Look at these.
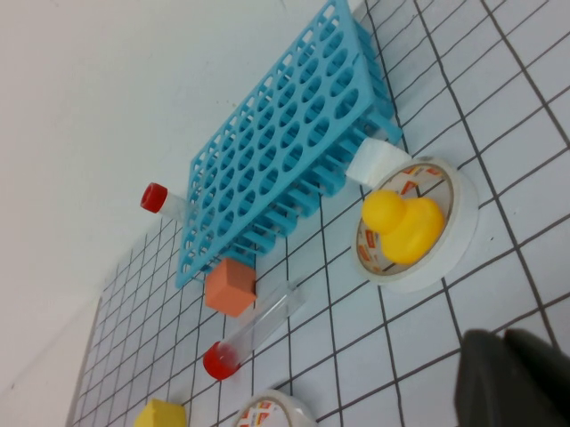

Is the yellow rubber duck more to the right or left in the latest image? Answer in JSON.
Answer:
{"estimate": "right"}
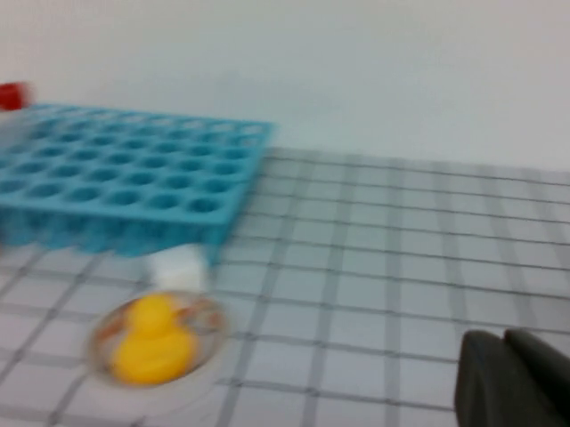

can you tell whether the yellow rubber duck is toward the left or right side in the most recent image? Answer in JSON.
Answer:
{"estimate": "left"}
